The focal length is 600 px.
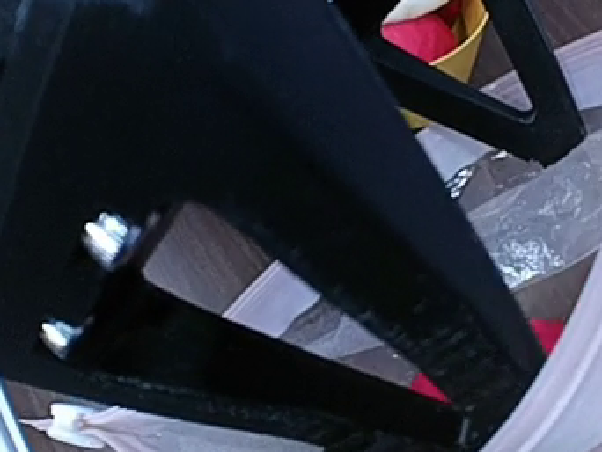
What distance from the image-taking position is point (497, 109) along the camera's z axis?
145 mm

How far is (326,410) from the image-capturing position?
7.6 cm

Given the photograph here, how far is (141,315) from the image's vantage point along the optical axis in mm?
78

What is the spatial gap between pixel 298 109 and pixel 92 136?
0.017m

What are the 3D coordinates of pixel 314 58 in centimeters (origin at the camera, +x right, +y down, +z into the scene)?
(0.1, -1.3, 4.5)

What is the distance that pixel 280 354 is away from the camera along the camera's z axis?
80 mm

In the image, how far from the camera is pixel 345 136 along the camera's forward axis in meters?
0.046

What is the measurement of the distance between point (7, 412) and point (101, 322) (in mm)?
428

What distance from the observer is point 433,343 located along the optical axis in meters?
0.058

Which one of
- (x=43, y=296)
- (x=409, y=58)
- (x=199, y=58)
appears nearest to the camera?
(x=199, y=58)

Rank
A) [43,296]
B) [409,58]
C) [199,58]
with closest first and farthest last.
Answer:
[199,58], [43,296], [409,58]

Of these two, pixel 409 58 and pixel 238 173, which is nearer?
pixel 238 173

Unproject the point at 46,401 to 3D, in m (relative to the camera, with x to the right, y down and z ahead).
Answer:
(-0.194, 0.137, 0.417)

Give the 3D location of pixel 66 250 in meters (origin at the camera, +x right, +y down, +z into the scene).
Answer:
(-0.023, 0.003, 0.057)

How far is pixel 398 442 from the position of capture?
7.7 centimetres

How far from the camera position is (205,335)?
0.260ft

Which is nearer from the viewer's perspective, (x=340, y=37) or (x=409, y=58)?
(x=340, y=37)

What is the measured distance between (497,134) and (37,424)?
0.400 metres

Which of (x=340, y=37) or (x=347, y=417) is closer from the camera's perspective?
(x=340, y=37)

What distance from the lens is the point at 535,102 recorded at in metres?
0.139

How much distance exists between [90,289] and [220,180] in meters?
0.028

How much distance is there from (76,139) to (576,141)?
132 millimetres
